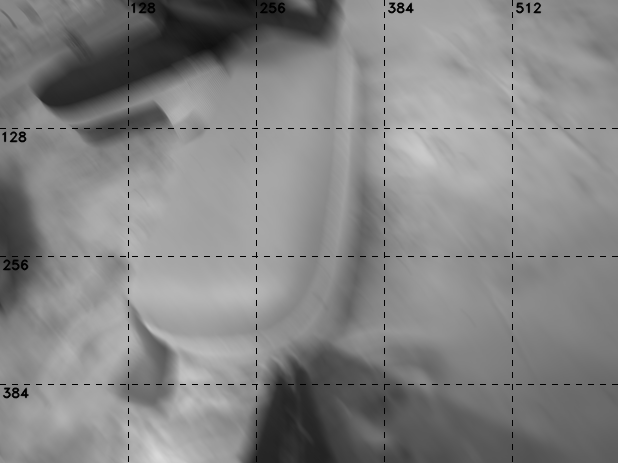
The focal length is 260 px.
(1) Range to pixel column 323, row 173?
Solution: About 98 mm.
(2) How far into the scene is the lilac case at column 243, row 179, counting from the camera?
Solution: The lilac case at column 243, row 179 sits about 98 mm away.
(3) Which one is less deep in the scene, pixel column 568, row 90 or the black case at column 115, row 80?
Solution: The nearer one is pixel column 568, row 90.
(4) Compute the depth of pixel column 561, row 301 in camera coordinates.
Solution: About 105 mm from the camera.
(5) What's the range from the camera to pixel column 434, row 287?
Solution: 115 mm from the camera.
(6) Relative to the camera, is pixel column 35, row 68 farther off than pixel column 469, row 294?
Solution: Yes.
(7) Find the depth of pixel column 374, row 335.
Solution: Roughly 109 mm.
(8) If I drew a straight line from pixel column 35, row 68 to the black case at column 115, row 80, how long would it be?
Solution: It comes to 246 mm.
